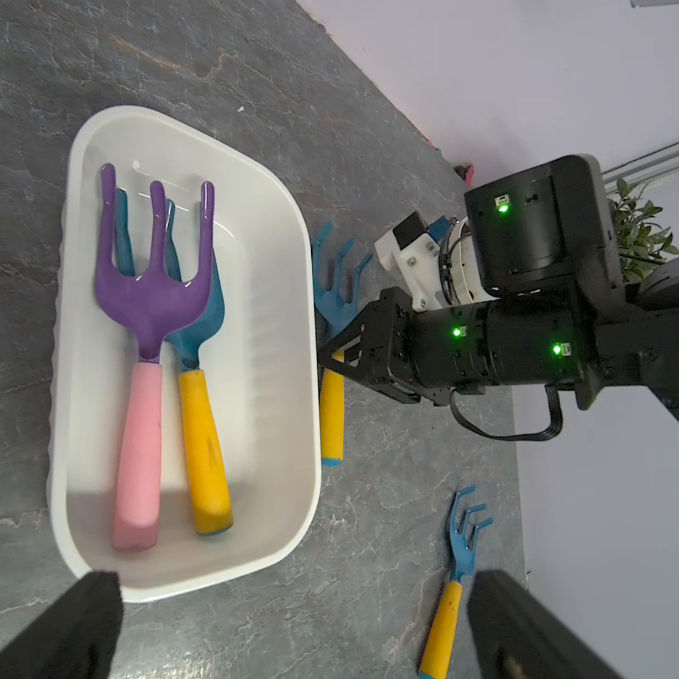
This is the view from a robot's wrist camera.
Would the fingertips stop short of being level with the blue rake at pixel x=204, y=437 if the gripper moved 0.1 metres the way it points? Yes
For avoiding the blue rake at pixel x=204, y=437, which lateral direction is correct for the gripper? Right
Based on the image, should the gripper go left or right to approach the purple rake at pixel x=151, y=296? Left
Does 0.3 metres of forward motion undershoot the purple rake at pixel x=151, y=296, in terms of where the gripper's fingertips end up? No
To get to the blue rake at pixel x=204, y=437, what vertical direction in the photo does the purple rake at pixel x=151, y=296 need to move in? Down
